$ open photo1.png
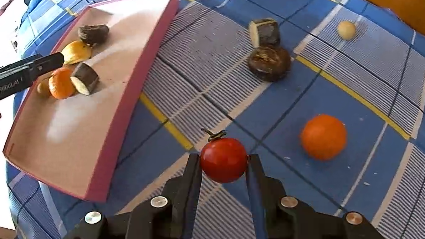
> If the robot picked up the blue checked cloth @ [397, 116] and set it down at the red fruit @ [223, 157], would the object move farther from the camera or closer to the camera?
closer
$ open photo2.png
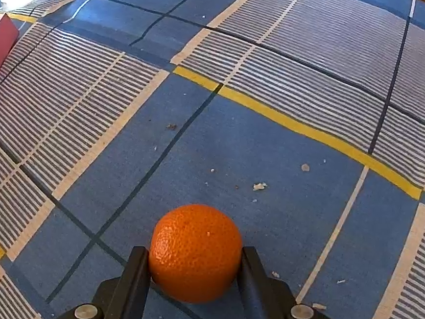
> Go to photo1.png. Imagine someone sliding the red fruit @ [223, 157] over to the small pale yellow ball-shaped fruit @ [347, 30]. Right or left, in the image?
right
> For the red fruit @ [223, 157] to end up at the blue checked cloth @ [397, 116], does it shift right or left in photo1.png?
right
